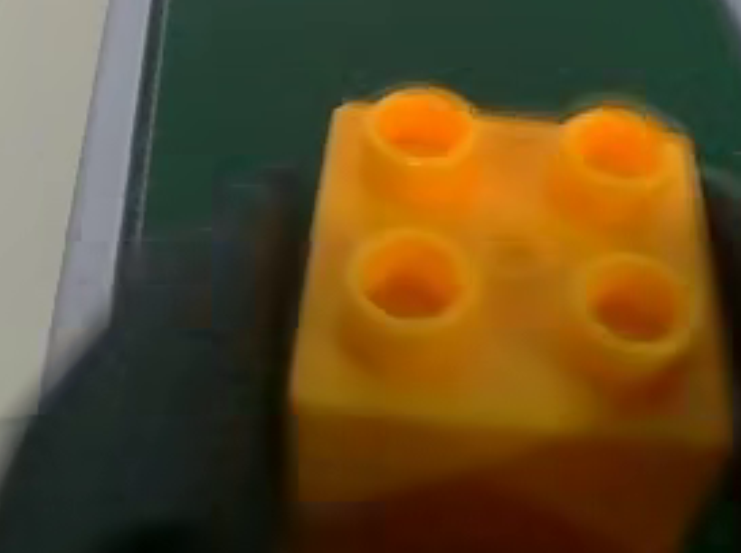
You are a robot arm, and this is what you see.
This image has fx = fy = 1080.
### Tell me if the block would slide into a 0.01 meters opening without touching the sides. Return a boolean.
false

### Work out how far the block is from the camera's viewpoint. Measure in metres.
About 0.082 meters.

